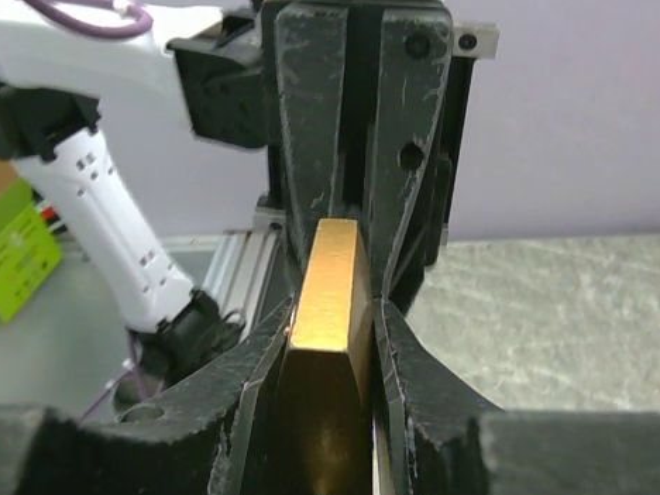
Operator: Taking 30cm as the threshold, is the surface at (x=483, y=79) beyond it from the camera? Answer yes or no.
Robot: Yes.
Operator: Would the surface at (x=47, y=323) be more than 63cm from the camera in this shot? Answer yes or no.
Robot: Yes.
Operator: Can you tell if the surface at (x=521, y=224) is closer to the camera than the surface at (x=35, y=389)? Answer yes or no.
Robot: No.
Operator: Is it the surface at (x=497, y=313) or the surface at (x=213, y=38) that's closer to the camera?
Robot: The surface at (x=213, y=38).
Operator: Depth to the surface at (x=20, y=477), please. In centimetres, please.
Robot: 3.5cm.
Operator: How far do you reckon the surface at (x=213, y=38) is from the surface at (x=47, y=323) in centimetres?
Robot: 63.3cm.
